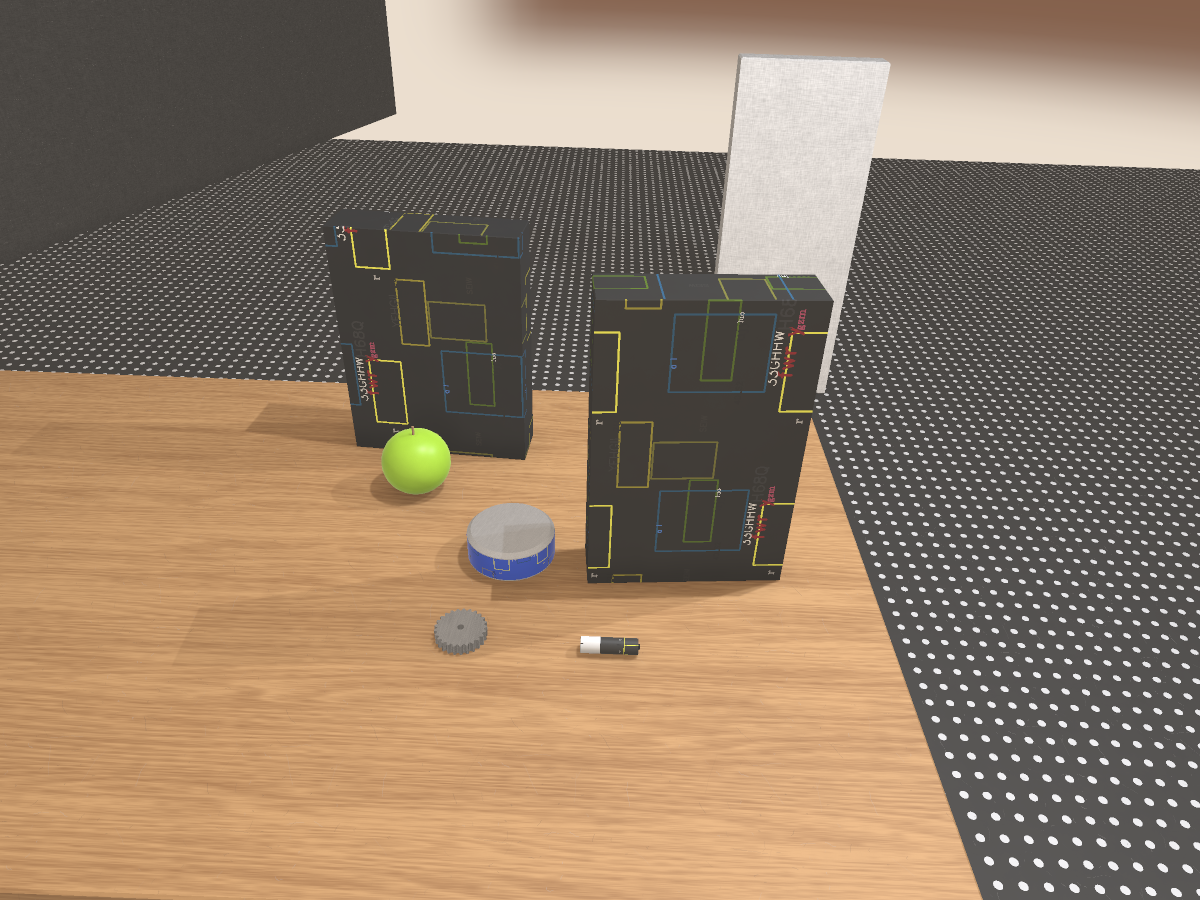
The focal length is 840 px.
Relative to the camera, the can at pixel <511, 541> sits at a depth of 80 cm.
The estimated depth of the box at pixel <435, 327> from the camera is 89 cm.
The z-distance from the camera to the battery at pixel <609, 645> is 72 cm.
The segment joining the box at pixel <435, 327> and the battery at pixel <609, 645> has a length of 39 cm.
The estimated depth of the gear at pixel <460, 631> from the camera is 73 cm.
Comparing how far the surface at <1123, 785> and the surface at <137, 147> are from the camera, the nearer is the surface at <1123, 785>.
